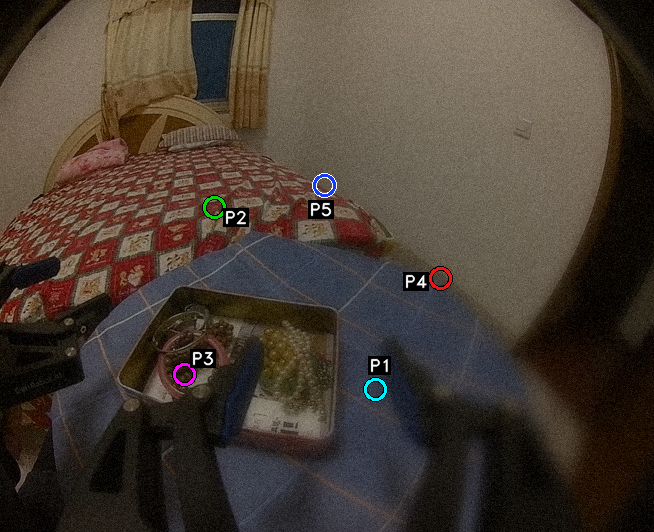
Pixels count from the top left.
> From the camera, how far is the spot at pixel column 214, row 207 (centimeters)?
54.9
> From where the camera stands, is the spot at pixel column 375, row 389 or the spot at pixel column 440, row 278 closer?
spot at pixel column 375, row 389
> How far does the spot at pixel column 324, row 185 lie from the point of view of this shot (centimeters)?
218.4
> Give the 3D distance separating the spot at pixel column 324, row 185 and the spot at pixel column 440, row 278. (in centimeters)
134.3
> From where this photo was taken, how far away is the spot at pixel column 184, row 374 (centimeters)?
22.3
